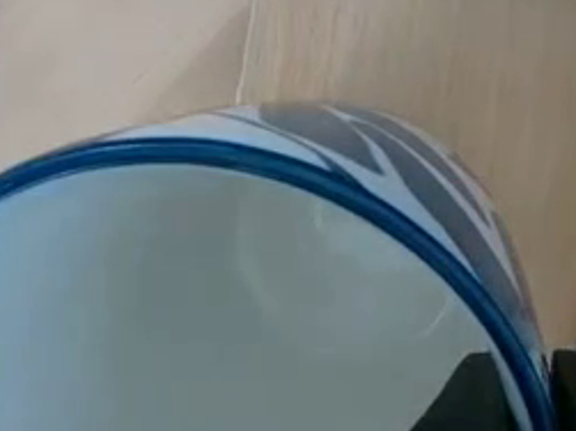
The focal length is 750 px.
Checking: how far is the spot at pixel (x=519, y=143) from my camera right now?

About 19.4cm.

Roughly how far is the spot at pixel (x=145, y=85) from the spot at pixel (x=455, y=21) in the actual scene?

About 10.2cm.

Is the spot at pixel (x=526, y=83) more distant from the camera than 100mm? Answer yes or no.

Yes.

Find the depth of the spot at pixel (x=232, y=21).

About 23.7cm.

